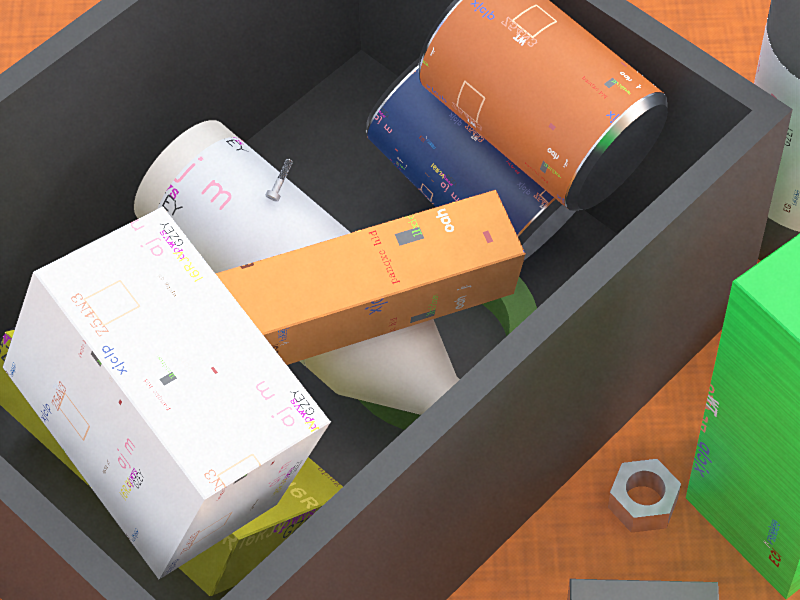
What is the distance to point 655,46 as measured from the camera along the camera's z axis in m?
0.967

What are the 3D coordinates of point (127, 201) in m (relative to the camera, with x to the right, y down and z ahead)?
(-0.153, -0.055, 1.093)

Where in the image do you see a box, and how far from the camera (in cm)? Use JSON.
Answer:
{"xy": [161, 390], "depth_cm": 79.7}

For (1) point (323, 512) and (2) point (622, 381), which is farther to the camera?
(2) point (622, 381)

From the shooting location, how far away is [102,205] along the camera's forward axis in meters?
1.076

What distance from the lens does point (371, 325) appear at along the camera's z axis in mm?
951

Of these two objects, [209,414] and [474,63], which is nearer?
[209,414]

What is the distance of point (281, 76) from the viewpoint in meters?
1.138

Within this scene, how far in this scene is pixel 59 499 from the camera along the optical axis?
1.020m

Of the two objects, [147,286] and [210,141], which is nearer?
[147,286]

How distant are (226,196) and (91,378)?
0.693 ft

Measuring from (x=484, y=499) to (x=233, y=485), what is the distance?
183mm

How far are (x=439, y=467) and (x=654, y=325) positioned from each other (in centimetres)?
17.0

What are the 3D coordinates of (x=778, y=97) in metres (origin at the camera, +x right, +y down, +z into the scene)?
(0.193, -0.103, 0.996)

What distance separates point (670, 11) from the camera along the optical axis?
1.206 meters

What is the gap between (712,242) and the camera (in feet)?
3.185

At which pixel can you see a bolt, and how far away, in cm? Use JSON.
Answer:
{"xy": [279, 182], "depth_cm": 99.6}

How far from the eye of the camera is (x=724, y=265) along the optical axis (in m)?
1.009

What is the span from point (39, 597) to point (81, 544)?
106mm
